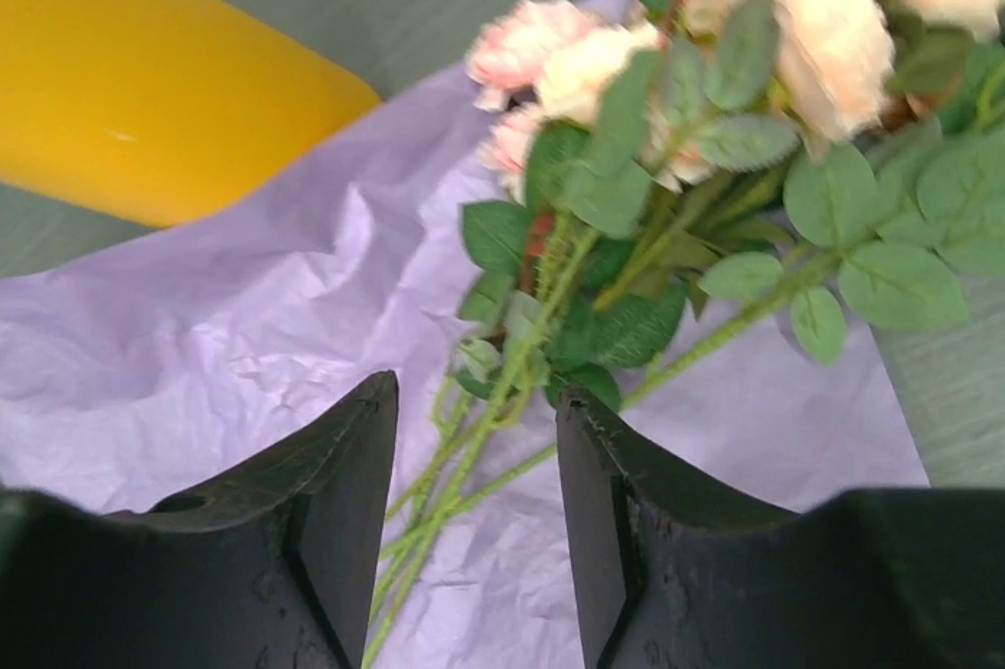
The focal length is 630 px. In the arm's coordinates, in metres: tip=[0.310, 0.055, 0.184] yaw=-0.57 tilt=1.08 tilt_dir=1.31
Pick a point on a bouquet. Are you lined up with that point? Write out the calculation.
Bouquet: pixel (845, 100)
Spot straight below the gripper: (651, 398)
Gap right in the picture ≈ 0.083 m
Gap up in the picture ≈ 0.088 m
Picture right, in the arm's axes = (cos(yaw), sin(yaw)) = (cos(-0.57), sin(-0.57)) = (0.842, -0.540)
Picture up, in the arm's axes = (-sin(yaw), cos(yaw)) = (0.540, 0.842)
Move = gap right × picture right + gap up × picture up = 0.083 × (0.842, -0.540) + 0.088 × (0.540, 0.842) = (0.117, 0.029) m
Target = tip + move = (0.310, 0.055) + (0.117, 0.029) = (0.427, 0.084) m
Distance to move = √(0.117² + 0.029²) = 0.121 m
Lined up (within 0.02 m)? 0.121 ≥ 0.02, so no
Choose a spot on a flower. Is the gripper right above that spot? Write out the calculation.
Flower: pixel (519, 41)
Spot straight below the gripper: (651, 398)
Gap right in the picture ≈ -0.039 m
Gap up in the picture ≈ 0.157 m
Picture right, in the arm's axes = (cos(yaw), sin(yaw)) = (cos(-0.57), sin(-0.57)) = (0.842, -0.540)
Picture up, in the arm's axes = (-sin(yaw), cos(yaw)) = (0.540, 0.842)
Move = gap right × picture right + gap up × picture up = -0.039 × (0.842, -0.540) + 0.157 × (0.540, 0.842) = (0.052, 0.153) m
Target = tip + move = (0.310, 0.055) + (0.052, 0.153) = (0.362, 0.208) m
Distance to move = √(0.052² + 0.153²) = 0.162 m
Lined up (within 0.02 m)? 0.162 ≥ 0.02, so no
